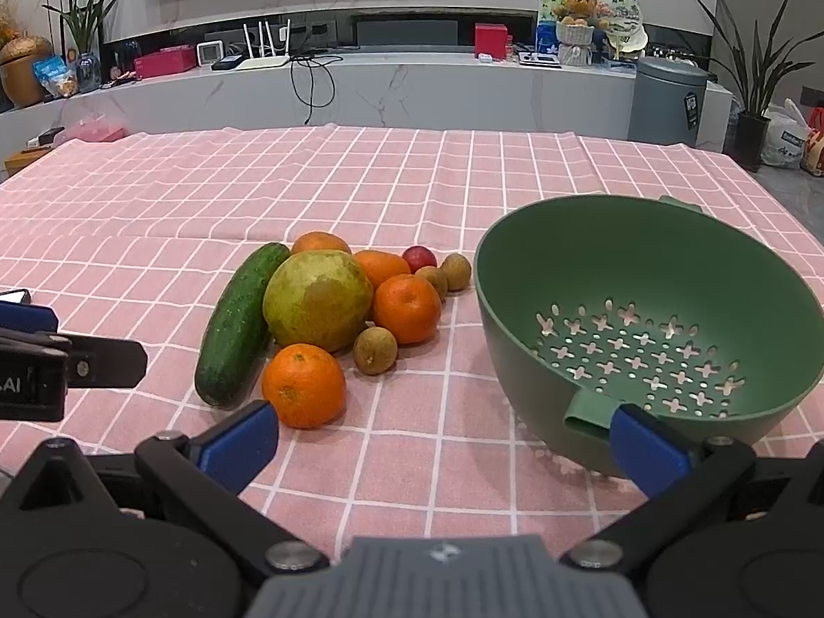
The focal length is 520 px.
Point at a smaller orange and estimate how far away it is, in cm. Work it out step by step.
Location: (302, 380)
Endpoints: (280, 351), (329, 421)
Apparent span = √((329 - 280)² + (421 - 351)²) = 85 px
Physical span ≈ 4.3 cm
Distance = focal length · physical span / apparent span = 520 · 4.3 / 85 = 26.3 cm
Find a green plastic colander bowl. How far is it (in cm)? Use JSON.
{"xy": [608, 300], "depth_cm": 33.2}
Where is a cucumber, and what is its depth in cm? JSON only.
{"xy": [237, 334], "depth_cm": 27.3}
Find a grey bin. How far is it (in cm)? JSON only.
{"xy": [669, 91], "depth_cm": 139.4}
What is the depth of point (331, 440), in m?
0.251
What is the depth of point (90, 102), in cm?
171.6
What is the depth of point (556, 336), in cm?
31.5
